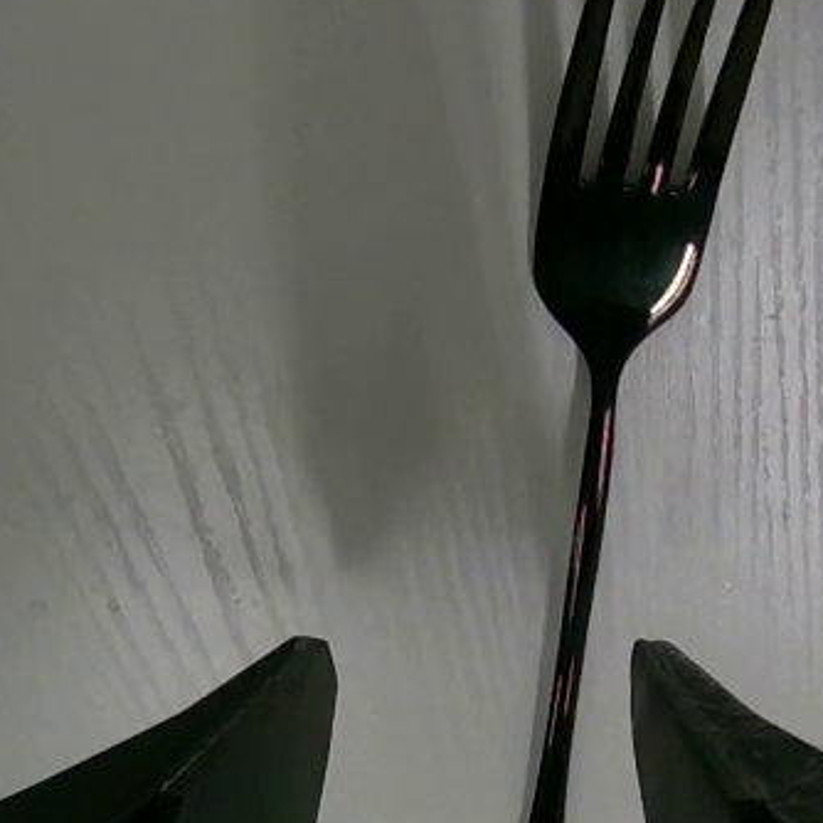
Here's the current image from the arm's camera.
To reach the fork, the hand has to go right.
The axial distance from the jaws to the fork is 33 mm.
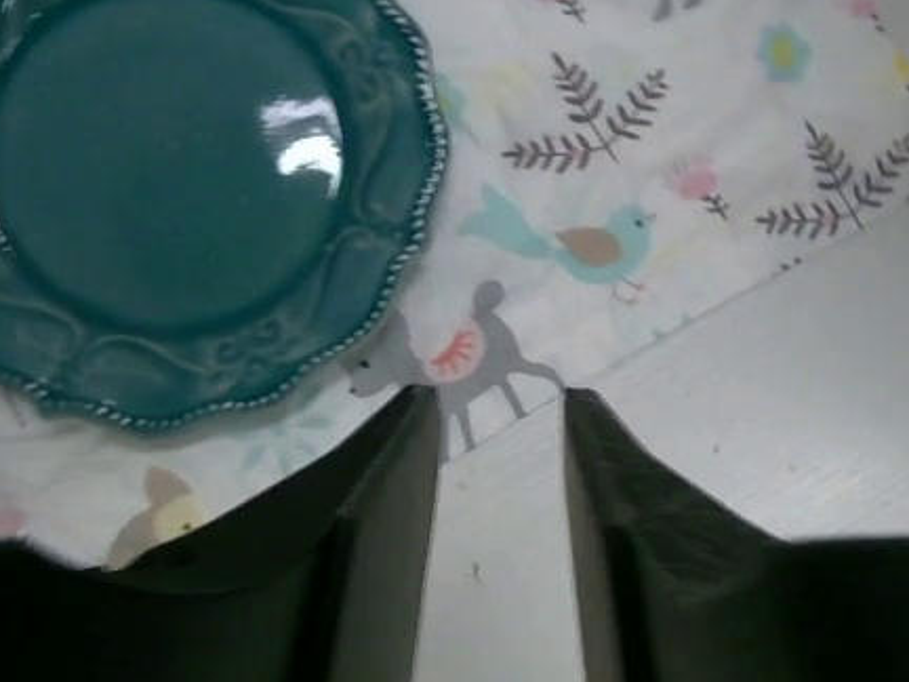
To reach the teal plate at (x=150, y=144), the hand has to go left.
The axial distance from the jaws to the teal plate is 164 mm.
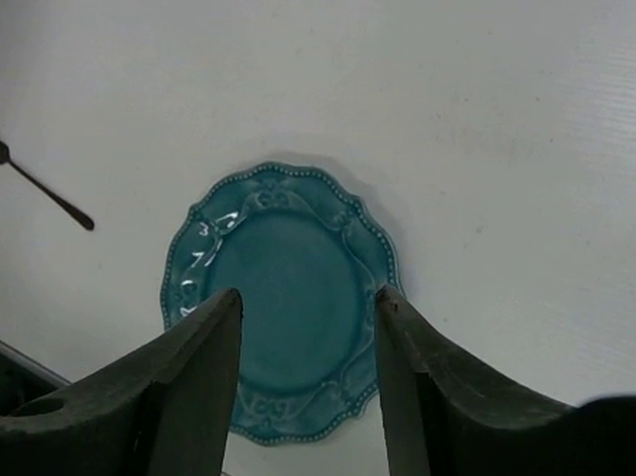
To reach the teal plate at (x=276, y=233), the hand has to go left.
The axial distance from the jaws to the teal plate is 189 mm.
